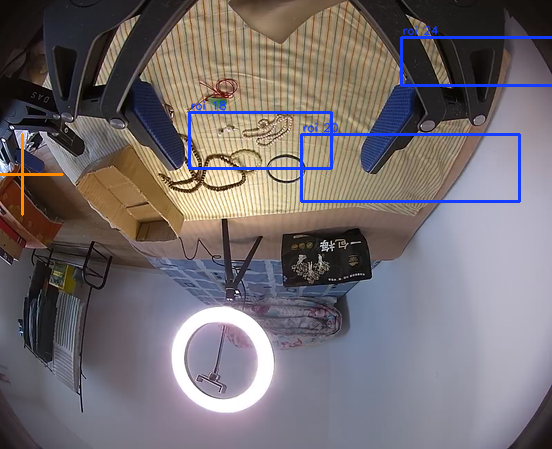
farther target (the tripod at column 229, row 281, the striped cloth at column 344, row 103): the tripod
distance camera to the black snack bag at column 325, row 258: 53.3 cm
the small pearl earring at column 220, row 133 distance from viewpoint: 31.0 cm
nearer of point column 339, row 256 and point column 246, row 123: point column 246, row 123
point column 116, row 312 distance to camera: 159.5 cm
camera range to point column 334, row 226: 55.0 cm
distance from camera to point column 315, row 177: 39.7 cm
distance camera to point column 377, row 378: 66.9 cm
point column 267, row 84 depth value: 24.1 cm
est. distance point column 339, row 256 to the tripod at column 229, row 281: 28.4 cm
